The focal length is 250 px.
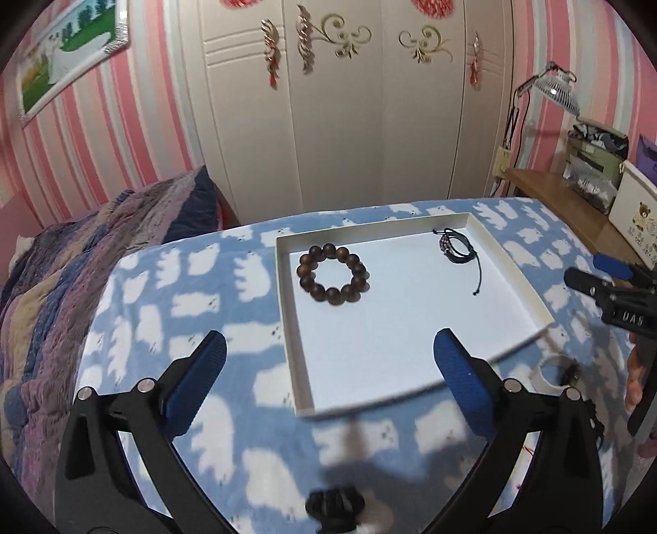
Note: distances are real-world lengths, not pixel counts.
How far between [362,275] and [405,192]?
1.019 m

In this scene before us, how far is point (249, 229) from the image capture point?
43.2 centimetres

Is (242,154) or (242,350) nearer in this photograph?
(242,350)

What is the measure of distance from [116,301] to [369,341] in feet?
1.347

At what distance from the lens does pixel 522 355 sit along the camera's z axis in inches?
9.49

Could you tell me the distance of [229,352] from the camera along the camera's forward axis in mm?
270

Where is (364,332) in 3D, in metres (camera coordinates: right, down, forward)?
(0.043, 0.080, 0.288)

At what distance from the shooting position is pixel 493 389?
63mm

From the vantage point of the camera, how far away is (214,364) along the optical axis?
9.5 centimetres

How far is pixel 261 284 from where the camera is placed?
1.126 feet

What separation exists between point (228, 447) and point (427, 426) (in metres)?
0.200

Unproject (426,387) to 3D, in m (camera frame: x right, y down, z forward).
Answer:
(0.091, 0.115, 0.204)

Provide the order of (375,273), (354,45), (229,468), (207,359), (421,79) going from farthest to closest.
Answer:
(421,79)
(354,45)
(375,273)
(229,468)
(207,359)

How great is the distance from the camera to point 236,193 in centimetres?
111.3

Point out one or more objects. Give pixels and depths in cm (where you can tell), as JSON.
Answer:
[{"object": "blue blanket", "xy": [184, 312], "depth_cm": 30.7}, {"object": "white tray", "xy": [287, 312]}, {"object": "quilted bed", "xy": [61, 288]}, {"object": "brown wooden bead bracelet", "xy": [306, 270]}, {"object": "black cord bracelet", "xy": [451, 245]}]

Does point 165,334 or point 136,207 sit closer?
point 165,334

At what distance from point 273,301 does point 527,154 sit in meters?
1.521

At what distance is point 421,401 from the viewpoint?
223 millimetres
